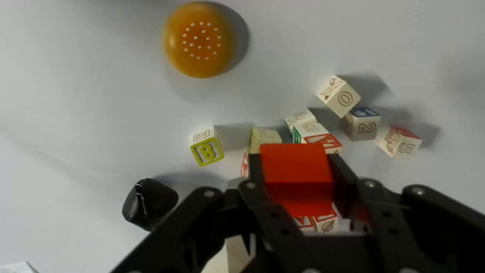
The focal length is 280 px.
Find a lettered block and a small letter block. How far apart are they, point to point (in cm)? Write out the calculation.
Lettered block: at (339, 96), depth ≈ 30.2 cm
Small letter block: at (206, 146), depth ≈ 30.8 cm
Gap in the image plane ≈ 15.5 cm
Depth gap = 30.8 - 30.2 = 0.6 cm
Straight-line distance = √(gap in the image plane² + depth gap²) = √(15.5² + 0.6²) = 15.5 cm
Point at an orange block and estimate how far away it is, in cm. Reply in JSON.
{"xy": [298, 180], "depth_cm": 14.7}
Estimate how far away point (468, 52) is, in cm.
32.9
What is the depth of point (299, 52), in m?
0.303
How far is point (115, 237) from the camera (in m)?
0.391
